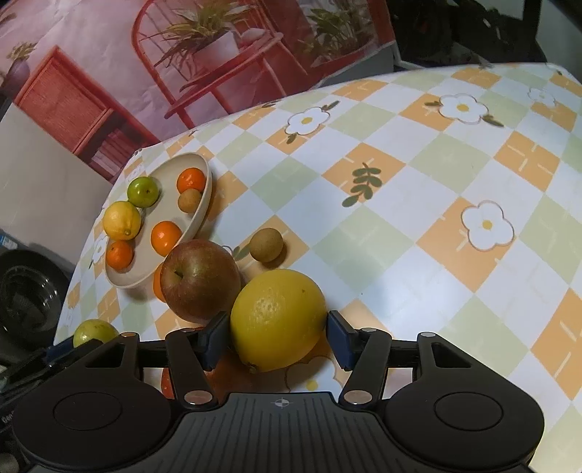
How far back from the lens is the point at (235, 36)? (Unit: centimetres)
62.3
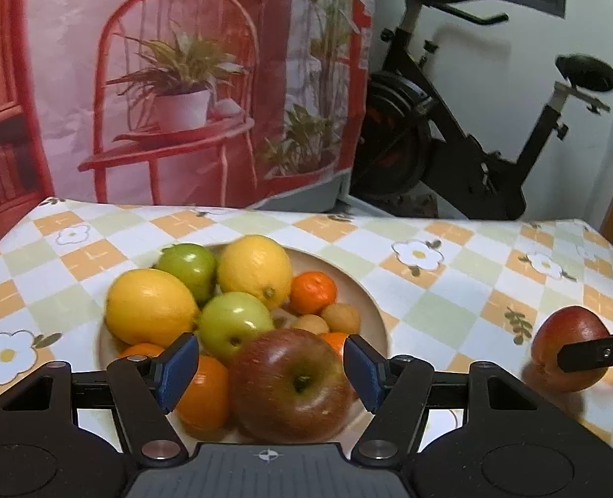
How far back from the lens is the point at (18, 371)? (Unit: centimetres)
19.5
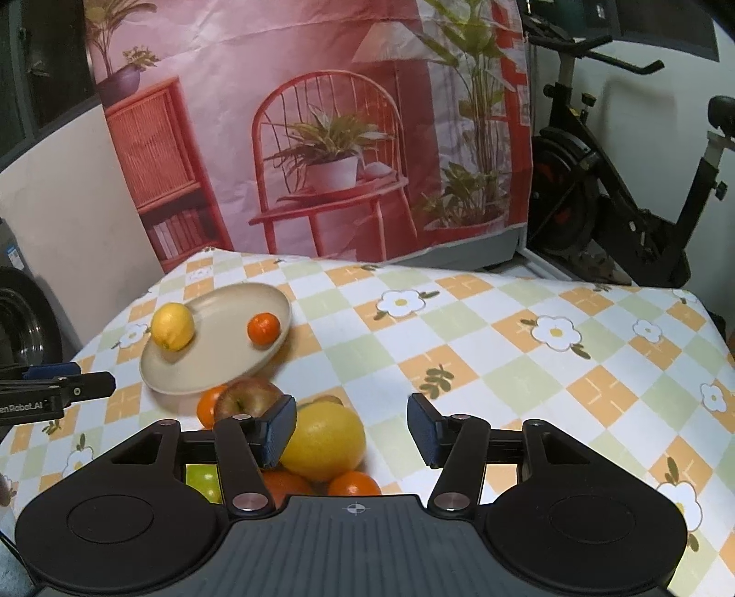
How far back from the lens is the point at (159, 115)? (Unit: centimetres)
61.9
